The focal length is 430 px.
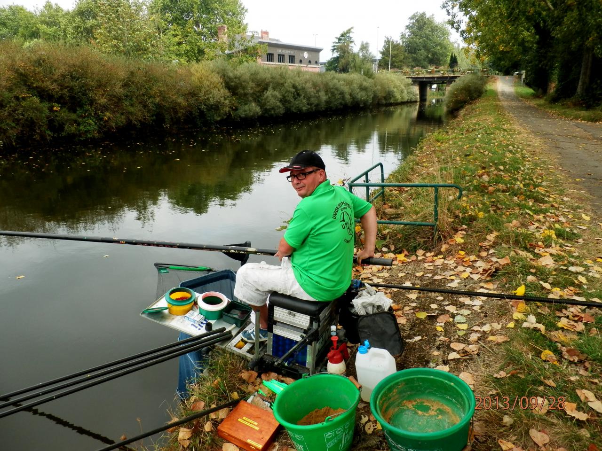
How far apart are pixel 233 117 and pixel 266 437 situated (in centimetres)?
2565

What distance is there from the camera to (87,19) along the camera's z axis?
5453cm

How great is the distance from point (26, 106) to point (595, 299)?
18.4m

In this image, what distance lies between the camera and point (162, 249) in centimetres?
792

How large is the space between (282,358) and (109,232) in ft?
23.2

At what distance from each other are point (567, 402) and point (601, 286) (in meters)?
1.97

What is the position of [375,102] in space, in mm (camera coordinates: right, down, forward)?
(8504, -14084, 48875)

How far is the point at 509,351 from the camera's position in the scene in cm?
345

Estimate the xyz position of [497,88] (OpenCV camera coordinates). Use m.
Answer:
(23.29, -16.22, 50.69)

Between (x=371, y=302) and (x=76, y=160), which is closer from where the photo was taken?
(x=371, y=302)

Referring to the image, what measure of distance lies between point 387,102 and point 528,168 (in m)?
45.5

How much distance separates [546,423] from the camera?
108 inches

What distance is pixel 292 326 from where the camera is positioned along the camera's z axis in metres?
3.17

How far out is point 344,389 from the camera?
273 centimetres

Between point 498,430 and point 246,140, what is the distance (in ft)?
67.0

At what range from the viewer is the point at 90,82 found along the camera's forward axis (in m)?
18.7

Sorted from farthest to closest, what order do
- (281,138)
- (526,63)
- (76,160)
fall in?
(526,63), (281,138), (76,160)

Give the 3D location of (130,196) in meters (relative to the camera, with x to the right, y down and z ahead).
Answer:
(-4.64, -0.78, 11.62)

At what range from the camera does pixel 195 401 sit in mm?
3602

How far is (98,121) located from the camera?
19125 millimetres

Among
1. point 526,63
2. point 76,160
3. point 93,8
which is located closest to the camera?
point 76,160

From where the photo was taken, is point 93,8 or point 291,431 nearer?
point 291,431

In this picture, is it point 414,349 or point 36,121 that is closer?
point 414,349
